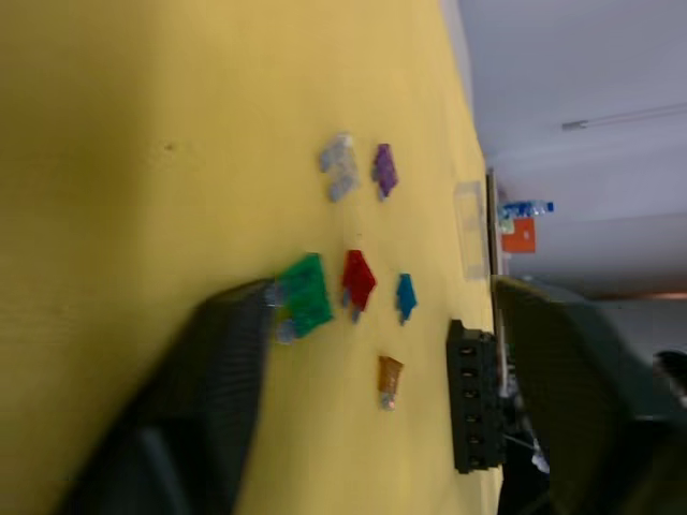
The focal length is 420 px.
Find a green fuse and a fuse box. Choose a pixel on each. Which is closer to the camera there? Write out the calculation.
Green fuse: pixel (305, 296), depth: about 11.0 cm
Fuse box: pixel (472, 399), depth: about 28.8 cm
Depths: 11.0 < 28.8
Answer: green fuse
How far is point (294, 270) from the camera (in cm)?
10.9
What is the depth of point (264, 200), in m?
0.104
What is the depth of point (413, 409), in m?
0.209
